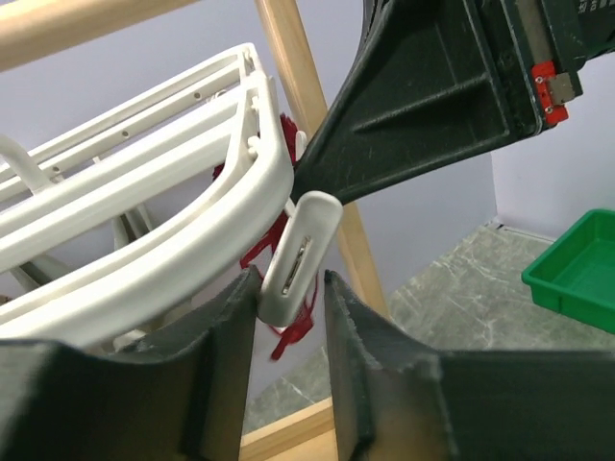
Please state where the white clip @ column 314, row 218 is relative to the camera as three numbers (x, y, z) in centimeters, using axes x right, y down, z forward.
[0.3, -0.5, 13.1]
